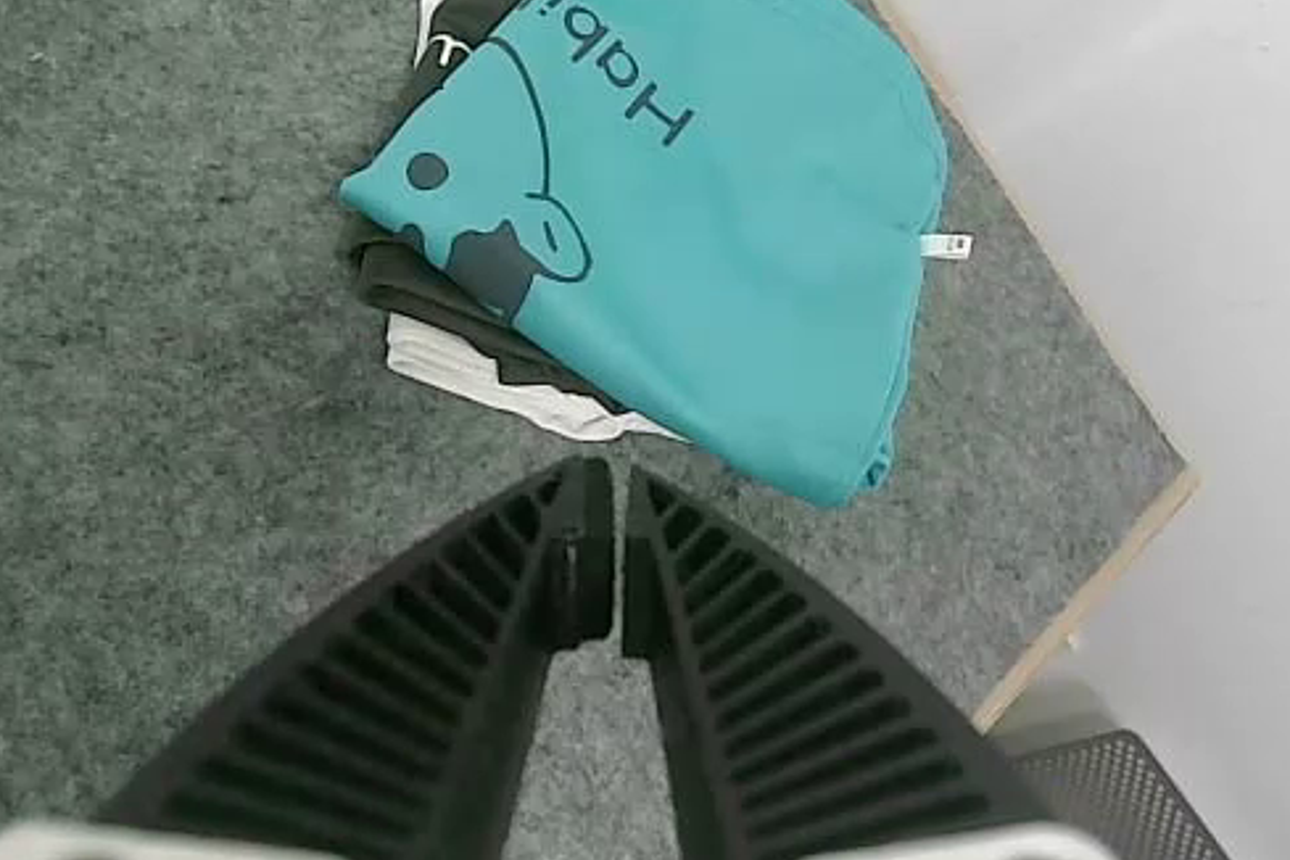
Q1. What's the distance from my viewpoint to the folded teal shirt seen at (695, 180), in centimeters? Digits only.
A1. 32.4

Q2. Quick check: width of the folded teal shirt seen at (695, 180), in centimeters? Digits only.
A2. 13.9

